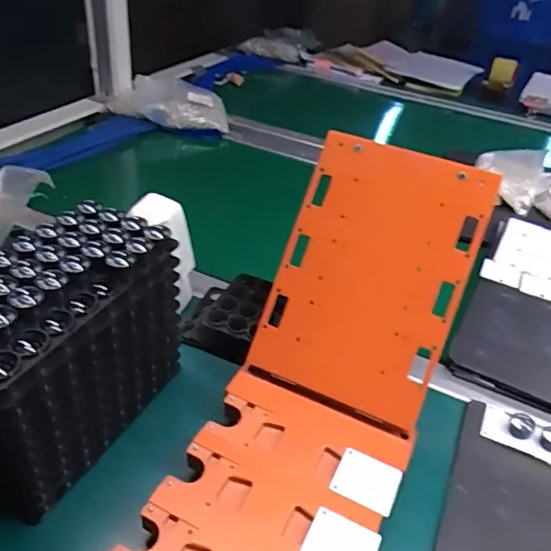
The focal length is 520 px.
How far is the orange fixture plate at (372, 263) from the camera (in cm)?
47.3
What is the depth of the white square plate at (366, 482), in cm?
42.2
